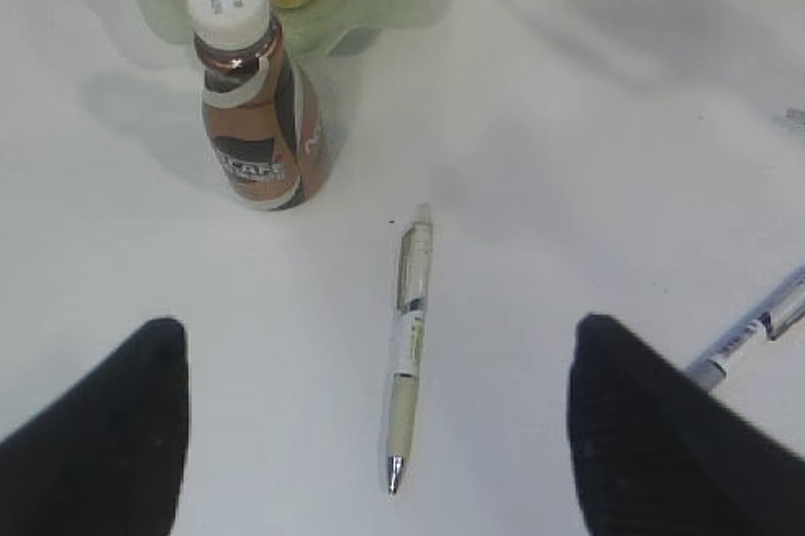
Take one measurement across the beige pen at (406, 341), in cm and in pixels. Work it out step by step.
Actual size ≈ 14.6 cm
Opposite edges: (393, 494), (418, 212)
Size in the image = √((418 − 393)² + (494 − 212)²) = 283 px
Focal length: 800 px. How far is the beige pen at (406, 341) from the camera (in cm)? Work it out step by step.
Distance from the camera = focal length × actual size ÷ size in the image = 800 × 14.6 ÷ 283 = 41.3 cm
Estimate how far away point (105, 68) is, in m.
0.498
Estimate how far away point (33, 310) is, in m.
0.432
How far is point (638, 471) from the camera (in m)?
0.093
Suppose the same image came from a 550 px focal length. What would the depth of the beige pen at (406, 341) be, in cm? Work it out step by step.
Distance from the camera = focal length × actual size ÷ size in the image = 550 × 14.6 ÷ 283 = 28.4 cm
